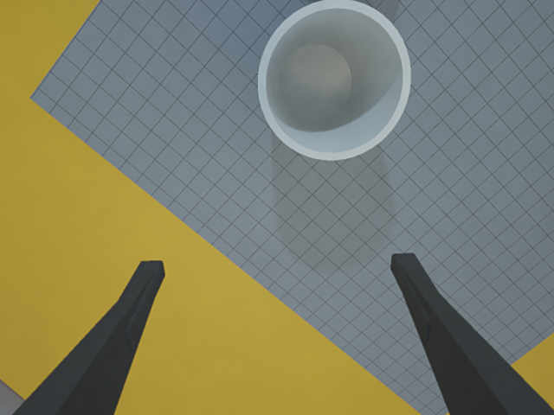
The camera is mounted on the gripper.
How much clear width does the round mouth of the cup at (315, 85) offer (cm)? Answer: roughly 8.0 cm
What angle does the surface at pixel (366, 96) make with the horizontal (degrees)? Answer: roughly 82 deg
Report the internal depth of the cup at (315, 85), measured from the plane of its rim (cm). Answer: roughly 9.4 cm
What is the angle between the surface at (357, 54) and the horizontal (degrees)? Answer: roughly 81 deg
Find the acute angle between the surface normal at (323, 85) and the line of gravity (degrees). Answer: roughly 0 deg
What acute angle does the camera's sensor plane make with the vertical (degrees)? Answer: roughly 72 deg
